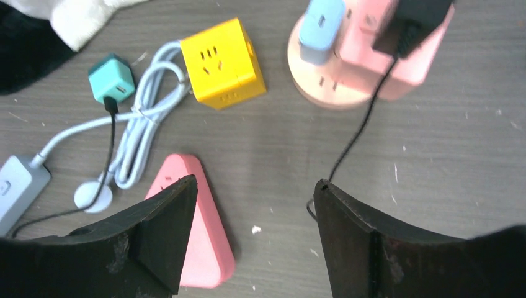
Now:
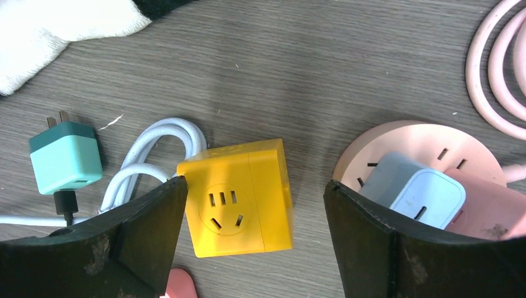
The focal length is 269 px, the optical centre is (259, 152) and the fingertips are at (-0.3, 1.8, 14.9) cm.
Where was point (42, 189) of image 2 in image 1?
[96, 95]
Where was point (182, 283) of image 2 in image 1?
[194, 167]
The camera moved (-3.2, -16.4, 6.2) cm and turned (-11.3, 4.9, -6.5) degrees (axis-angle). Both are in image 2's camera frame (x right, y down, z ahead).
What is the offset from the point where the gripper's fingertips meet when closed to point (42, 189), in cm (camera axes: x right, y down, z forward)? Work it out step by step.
Match in image 1: (96, 95)
Lens distortion: small
With the camera's turn undone = (96, 95) rotated by (11.3, -4.9, 6.5) degrees = (61, 8)
Shift in y = 8 - 189 = -181 px
Pixels from centre = 8 - 152 = -144 px
Depth = (focal length × move down - pixels from centre × move ahead) / shift = (269 × (-16.4) - (-144) × 6.2) / (-181) = (-4411.6 - (-892.8)) / (-181) = -3518.8 / (-181) = 19.4 cm
Right of the camera ≈ -15.9 cm
Down from the camera ≈ 2.7 cm
From the fingertips = (right, down, depth) - fingertips = (-15.9, 2.7, 19.4) - (-0.3, 1.8, 14.9) = (-15.6, 0.9, 4.5) cm
Between the fingers? no
